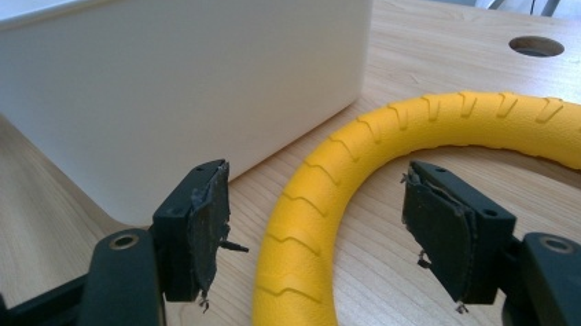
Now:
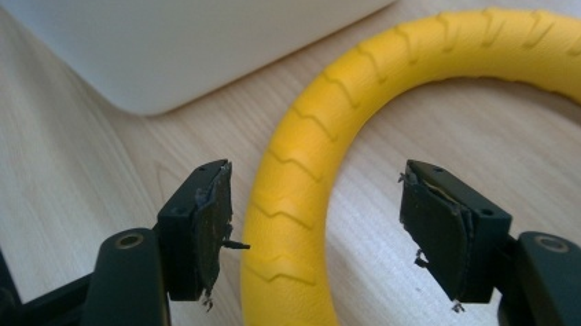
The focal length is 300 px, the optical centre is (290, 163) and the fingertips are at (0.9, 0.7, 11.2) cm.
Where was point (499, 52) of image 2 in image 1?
[477, 122]
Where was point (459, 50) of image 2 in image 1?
[442, 120]
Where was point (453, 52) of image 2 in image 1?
[437, 122]
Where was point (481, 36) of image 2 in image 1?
[459, 109]
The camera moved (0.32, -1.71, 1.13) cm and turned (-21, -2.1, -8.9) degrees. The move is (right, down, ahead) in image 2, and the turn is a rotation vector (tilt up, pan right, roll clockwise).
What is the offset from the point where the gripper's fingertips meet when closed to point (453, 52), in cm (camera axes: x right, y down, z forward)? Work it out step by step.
Same point in image 1: (437, 122)
Lens distortion: too large to triangulate
Depth ≈ 17.1 cm
Right of the camera = (x - centre x) · depth / focal length = (453 - 290) · 17.1 / 300 = 9.3 cm
Down from the camera = (y - centre y) · depth / focal length = (52 - 163) · 17.1 / 300 = -6.3 cm
Offset = (right, down, depth) - fingertips = (9.3, -6.3, 17.1) - (0.9, 0.7, 11.2) = (8.4, -7.0, 5.9) cm
Would closing now pinch that exact spot? no
